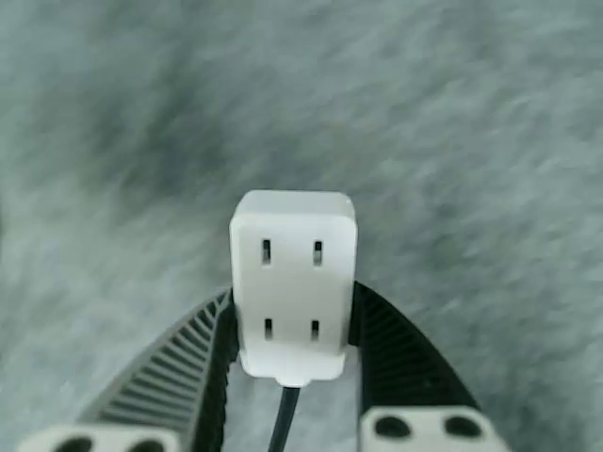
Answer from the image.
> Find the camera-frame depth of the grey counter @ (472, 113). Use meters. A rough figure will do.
Around 0.13 m.
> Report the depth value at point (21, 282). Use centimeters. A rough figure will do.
The camera is 15 cm from point (21, 282).
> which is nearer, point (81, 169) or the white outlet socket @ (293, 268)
the white outlet socket @ (293, 268)
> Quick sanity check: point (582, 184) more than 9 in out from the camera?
No.
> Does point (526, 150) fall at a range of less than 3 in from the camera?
No.
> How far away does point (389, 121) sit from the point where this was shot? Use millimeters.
It's roughly 132 mm from the lens.
